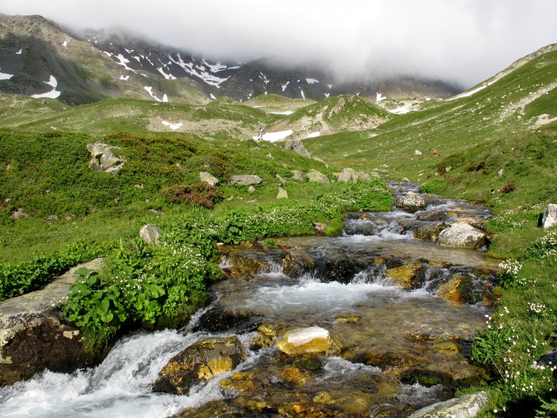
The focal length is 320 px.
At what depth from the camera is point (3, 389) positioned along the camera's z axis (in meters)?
8.59

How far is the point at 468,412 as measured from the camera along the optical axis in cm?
597

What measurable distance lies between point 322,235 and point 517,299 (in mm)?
12024

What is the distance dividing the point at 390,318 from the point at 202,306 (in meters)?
6.85

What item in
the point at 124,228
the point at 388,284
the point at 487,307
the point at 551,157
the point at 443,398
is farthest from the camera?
the point at 551,157

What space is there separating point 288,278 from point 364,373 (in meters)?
7.46

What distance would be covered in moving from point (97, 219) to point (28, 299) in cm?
1057

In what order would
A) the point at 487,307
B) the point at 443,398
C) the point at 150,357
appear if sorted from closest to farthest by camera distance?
1. the point at 443,398
2. the point at 150,357
3. the point at 487,307

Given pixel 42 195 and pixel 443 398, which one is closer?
pixel 443 398

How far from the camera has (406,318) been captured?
11195mm

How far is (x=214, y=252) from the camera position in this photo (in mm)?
16984

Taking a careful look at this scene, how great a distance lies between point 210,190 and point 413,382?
67.3ft

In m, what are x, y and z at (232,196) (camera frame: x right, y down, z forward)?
(-3.77, -1.07, 26.83)

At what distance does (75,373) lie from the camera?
937cm

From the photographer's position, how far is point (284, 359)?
29.9 ft

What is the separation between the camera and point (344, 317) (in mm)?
11461

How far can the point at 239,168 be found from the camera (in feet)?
107

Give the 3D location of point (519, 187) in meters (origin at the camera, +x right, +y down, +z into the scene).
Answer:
(19.27, -1.76, 25.98)

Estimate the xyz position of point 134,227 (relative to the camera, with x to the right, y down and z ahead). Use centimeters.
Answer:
(-825, 106, 1861)

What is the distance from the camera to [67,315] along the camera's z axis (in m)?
10.0

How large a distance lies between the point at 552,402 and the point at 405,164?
62288mm

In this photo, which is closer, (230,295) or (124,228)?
(230,295)

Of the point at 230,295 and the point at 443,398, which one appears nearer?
the point at 443,398
